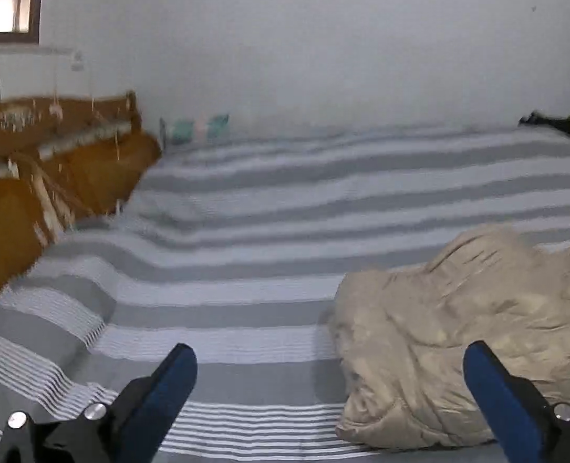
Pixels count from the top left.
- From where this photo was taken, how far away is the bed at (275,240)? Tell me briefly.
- Roughly 35.9 inches from the viewpoint.
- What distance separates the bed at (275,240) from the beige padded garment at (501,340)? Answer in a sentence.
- I get 28.0 inches.
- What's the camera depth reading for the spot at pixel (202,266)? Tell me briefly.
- Around 32.1 inches.
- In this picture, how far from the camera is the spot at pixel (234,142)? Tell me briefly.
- 57.3 inches or so.
